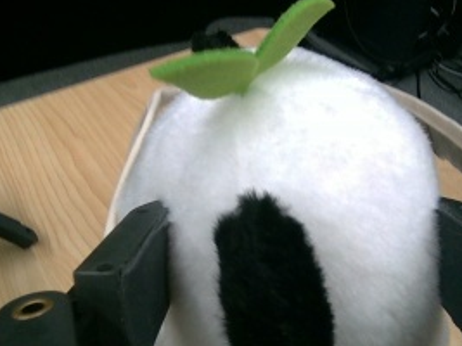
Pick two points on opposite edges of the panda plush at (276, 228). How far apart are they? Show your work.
True size ≈ 6.3 cm
Endpoints: (170, 236), (436, 218)
Apparent size = √((436 - 170)² + (236 - 218)²) = 267 px
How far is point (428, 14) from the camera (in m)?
1.553
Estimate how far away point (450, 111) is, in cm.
159.0
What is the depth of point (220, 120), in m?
0.092
